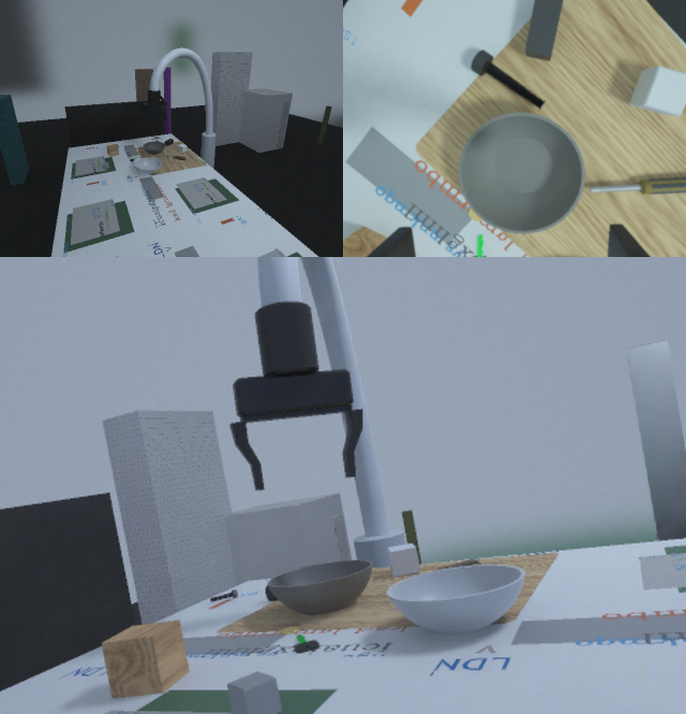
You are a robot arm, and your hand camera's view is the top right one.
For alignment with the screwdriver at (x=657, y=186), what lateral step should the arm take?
Right: 14.1 cm.
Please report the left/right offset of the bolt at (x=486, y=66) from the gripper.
Left: 3.1 cm.
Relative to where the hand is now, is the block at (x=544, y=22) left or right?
Right.
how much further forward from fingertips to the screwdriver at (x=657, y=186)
11.7 cm.
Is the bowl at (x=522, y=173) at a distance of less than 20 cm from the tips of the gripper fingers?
Yes.
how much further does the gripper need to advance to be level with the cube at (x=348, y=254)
10.6 cm.
